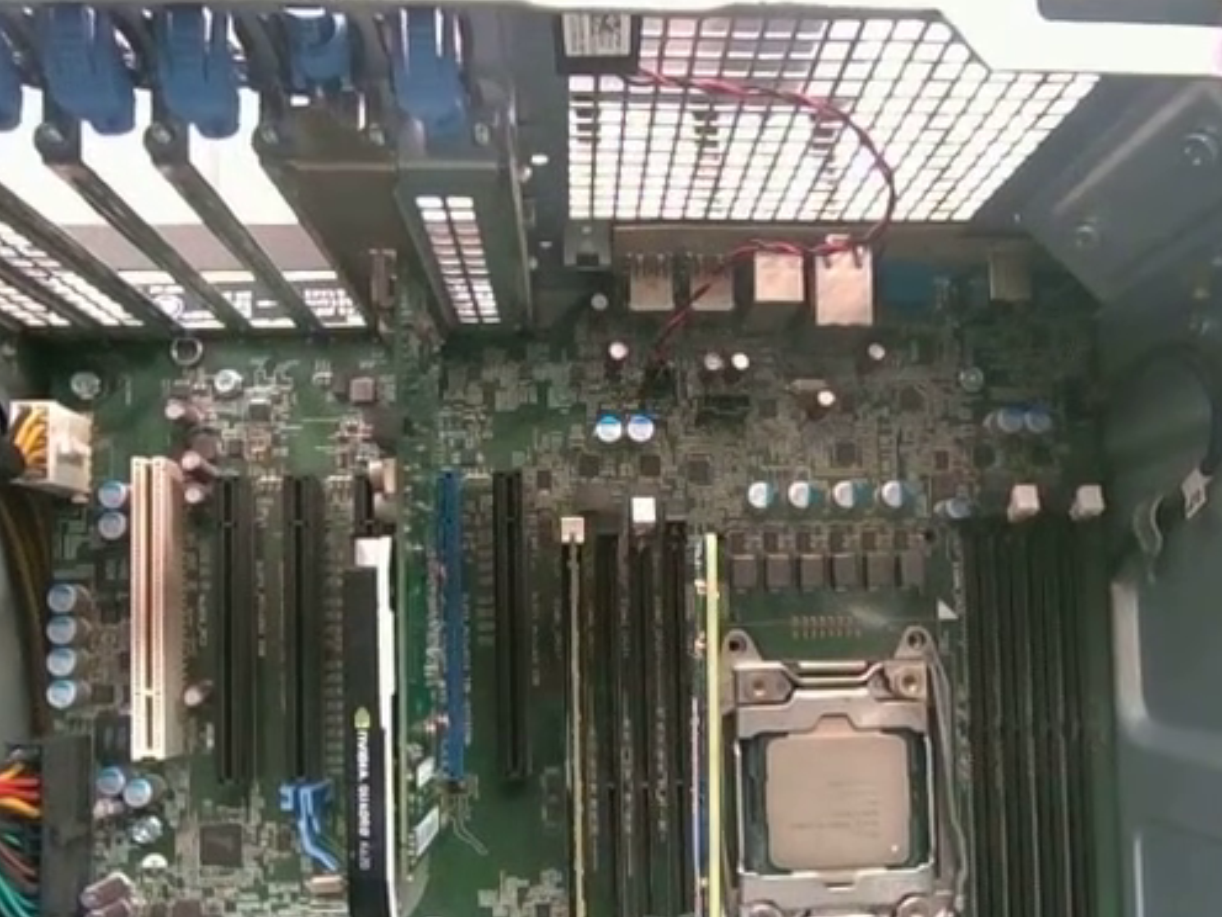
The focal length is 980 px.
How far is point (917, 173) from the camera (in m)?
0.24
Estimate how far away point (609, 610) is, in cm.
29.4
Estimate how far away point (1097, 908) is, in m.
0.30
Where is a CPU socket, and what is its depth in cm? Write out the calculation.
Position in the image: (843, 829)
Edges: (735, 803), (952, 790)
Apparent size = sqrt((952 - 735)^2 + (803 - 790)^2) = 217 px
Actual size ≈ 6.8 cm
Distance = focal length * actual size / apparent size = 980 * 6.8 / 217 = 30.7 cm
